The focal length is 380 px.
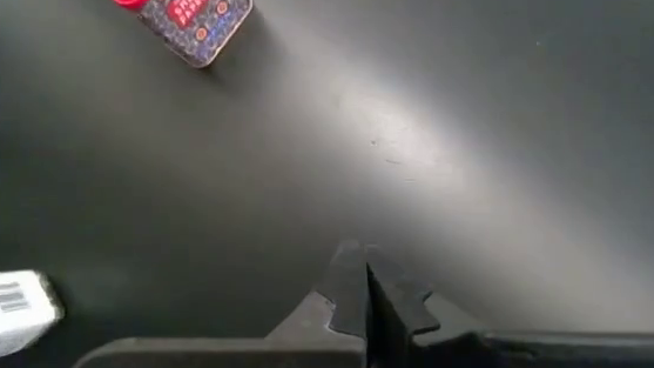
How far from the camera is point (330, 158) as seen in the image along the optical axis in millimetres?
251

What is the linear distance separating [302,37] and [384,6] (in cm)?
5.9

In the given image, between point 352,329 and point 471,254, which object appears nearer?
point 352,329

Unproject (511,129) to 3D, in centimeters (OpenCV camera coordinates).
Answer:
(11.3, -3.3, 23.3)

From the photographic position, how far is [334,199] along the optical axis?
24.7cm

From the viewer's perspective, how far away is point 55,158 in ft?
0.947

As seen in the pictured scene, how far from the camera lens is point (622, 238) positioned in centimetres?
21.5

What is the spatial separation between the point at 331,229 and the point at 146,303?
14.1cm

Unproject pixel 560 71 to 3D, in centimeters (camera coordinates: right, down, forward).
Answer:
(14.2, -6.8, 23.2)

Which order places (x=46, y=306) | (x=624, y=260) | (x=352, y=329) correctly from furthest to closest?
(x=46, y=306) → (x=624, y=260) → (x=352, y=329)

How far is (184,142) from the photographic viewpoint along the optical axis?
0.888 ft

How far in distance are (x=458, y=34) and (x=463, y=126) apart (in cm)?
6.0

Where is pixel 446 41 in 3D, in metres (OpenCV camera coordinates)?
(0.077, -0.092, 0.247)

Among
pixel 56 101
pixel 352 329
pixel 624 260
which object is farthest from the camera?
pixel 56 101

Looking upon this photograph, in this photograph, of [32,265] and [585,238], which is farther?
[32,265]

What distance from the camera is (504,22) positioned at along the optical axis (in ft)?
0.793

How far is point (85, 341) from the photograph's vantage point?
0.264m

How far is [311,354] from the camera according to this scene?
0.110 ft

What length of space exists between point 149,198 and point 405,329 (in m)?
0.252

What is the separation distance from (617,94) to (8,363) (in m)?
0.452

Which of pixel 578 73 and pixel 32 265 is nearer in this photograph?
pixel 578 73

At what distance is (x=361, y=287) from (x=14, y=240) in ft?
1.072

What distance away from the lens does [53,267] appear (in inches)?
10.90
